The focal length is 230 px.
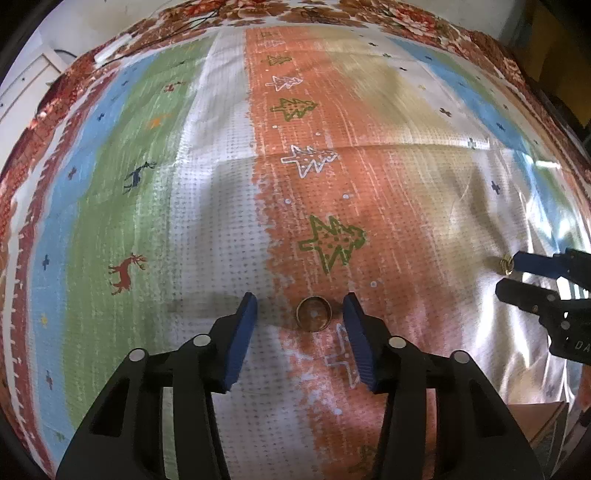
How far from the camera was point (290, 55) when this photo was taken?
0.789 ft

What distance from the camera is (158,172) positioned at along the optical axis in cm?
15.2

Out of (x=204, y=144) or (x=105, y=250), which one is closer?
(x=105, y=250)

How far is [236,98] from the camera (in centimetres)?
19.4

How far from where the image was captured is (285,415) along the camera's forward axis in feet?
0.312

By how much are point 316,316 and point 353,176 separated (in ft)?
0.333

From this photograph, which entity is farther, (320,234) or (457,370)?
(320,234)

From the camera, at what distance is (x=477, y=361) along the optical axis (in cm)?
10.8

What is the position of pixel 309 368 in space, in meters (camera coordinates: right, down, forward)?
(0.005, 0.067, 0.108)

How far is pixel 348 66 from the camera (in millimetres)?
232

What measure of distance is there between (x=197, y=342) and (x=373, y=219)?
126 millimetres

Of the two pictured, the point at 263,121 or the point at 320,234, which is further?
the point at 263,121

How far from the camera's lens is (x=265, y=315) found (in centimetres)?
11.9

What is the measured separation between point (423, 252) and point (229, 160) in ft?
0.511

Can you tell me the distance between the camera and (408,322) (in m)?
0.120

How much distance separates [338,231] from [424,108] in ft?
0.677

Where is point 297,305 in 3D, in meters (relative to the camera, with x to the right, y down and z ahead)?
(-0.001, 0.034, 0.122)
